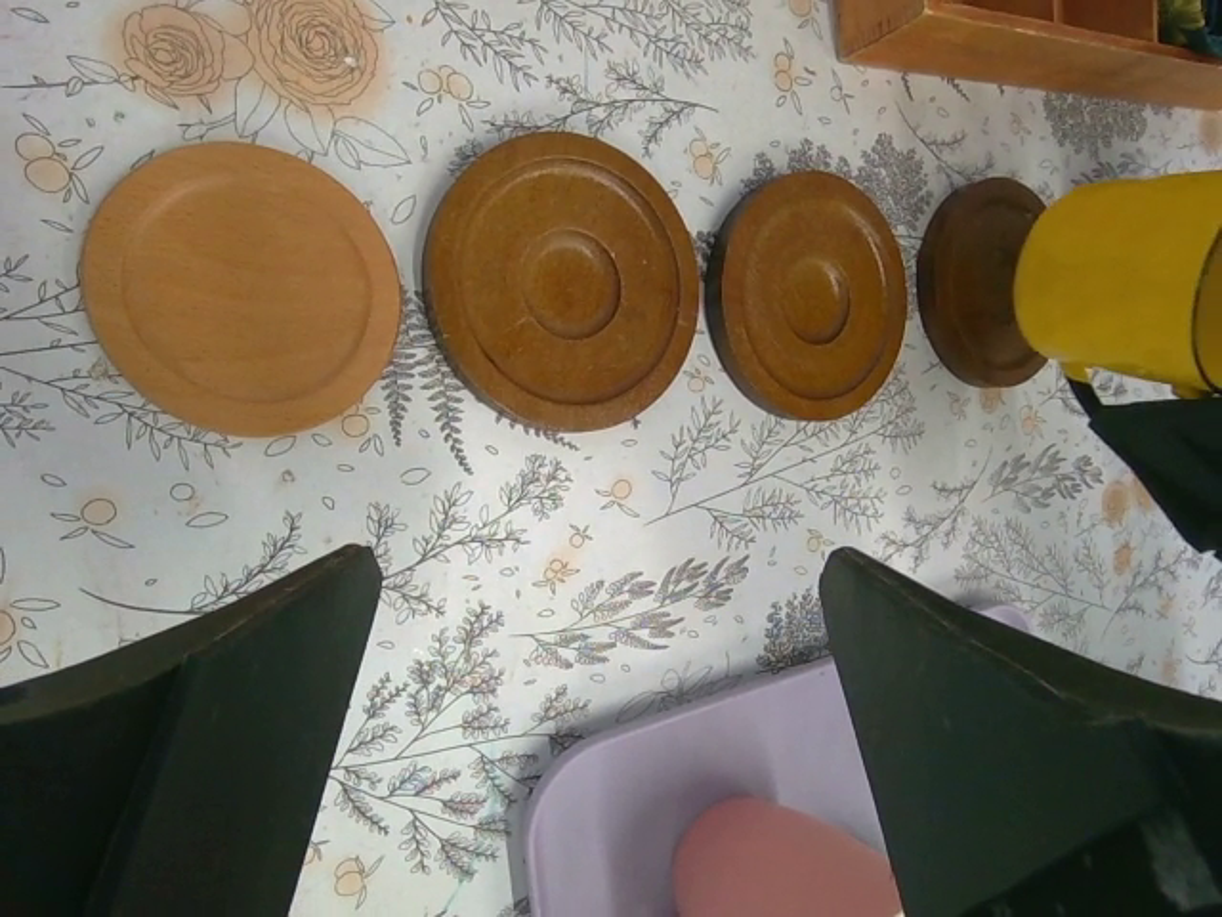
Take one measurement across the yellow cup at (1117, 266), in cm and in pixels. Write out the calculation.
Actual size: about 8.0 cm
Opposite edges: (1117, 182), (1117, 371)
Size in pixels = 371 - 182 = 189 px
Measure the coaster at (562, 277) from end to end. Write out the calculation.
Actual size: about 10.7 cm
Opposite edges: (561, 134), (561, 430)
Size in pixels = 430 - 134 = 296 px
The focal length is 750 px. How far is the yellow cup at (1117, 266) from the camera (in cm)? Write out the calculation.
Distance from the camera = focal length * actual size / size in pixels = 750 * 8.0 / 189 = 31.7 cm
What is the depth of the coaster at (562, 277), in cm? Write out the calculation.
Distance from the camera = focal length * actual size / size in pixels = 750 * 10.7 / 296 = 27.1 cm
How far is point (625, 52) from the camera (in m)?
0.289
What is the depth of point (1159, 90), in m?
0.432
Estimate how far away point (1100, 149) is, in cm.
43.8
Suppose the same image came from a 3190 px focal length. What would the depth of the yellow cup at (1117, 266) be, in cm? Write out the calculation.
Distance from the camera = focal length * actual size / size in pixels = 3190 * 8.0 / 189 = 135.0 cm
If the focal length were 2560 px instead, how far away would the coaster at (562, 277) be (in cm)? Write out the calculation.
Distance from the camera = focal length * actual size / size in pixels = 2560 * 10.7 / 296 = 92.5 cm
